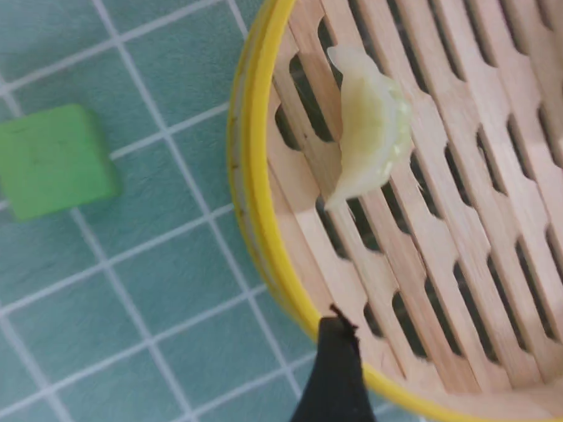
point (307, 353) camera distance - 9.9 in
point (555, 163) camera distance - 9.4 in
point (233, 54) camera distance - 9.0 in
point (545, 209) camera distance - 9.3 in
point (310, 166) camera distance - 8.3 in
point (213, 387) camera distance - 9.7 in
